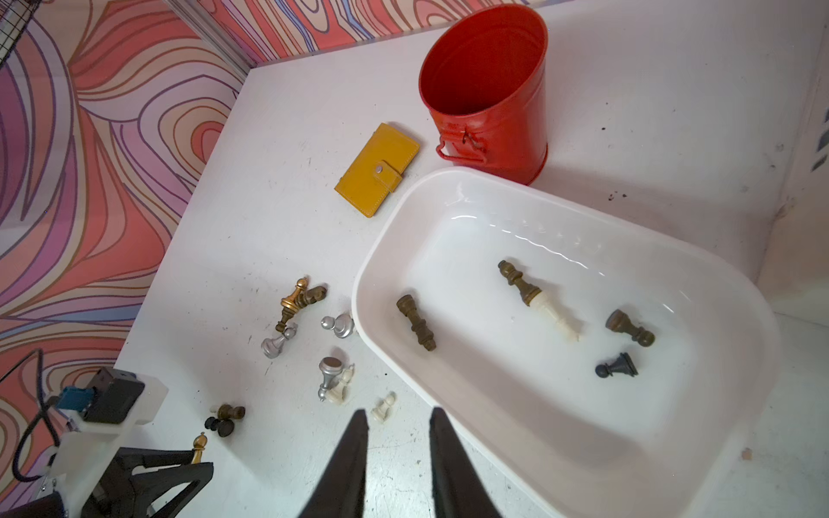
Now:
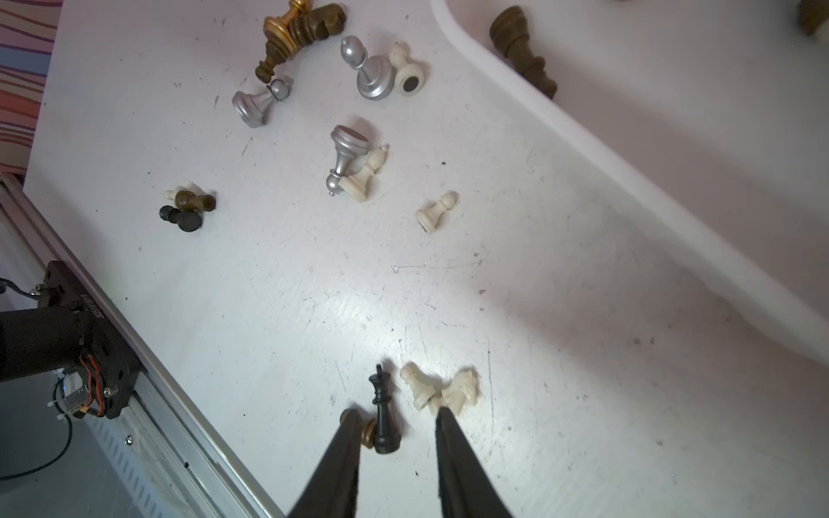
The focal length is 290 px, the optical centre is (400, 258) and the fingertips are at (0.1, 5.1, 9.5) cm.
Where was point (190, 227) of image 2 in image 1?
[225, 433]
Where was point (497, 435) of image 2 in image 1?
out of view
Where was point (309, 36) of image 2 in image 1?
[306, 303]
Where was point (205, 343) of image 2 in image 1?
out of view
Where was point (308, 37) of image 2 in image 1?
[305, 303]
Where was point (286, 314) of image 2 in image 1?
[292, 498]
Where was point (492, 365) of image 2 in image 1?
out of view
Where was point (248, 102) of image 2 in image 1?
[269, 344]
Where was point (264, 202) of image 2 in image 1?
[278, 408]
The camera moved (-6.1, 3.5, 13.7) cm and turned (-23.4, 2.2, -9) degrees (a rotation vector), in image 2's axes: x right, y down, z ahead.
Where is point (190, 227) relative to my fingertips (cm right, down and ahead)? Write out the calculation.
Same point in image 1: (225, 433)
Lens distortion: small, but non-square pixels can throw off triangulation
Estimated depth ~ 25.8 cm
Right of the camera ~ -18.7 cm
Down from the camera ~ -2.5 cm
From the fingertips = (right, down, depth) - fingertips = (-18.7, -2.5, 25.8) - (0.1, 5.1, 9.5) = (-18.8, -7.6, 16.3) cm
If I closed now, would that point be between the fingertips? no
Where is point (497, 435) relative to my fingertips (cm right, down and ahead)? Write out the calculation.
Same point in image 1: out of view, so can't triangulate
Estimated depth ~ 16.7 cm
Right of the camera ~ 5.6 cm
Down from the camera ~ 9.6 cm
From the fingertips = (right, down, depth) - fingertips = (5.6, 9.6, 16.7) - (0.1, 5.1, 9.5) = (5.5, 4.5, 7.2) cm
If I closed now, would that point be between the fingertips? no
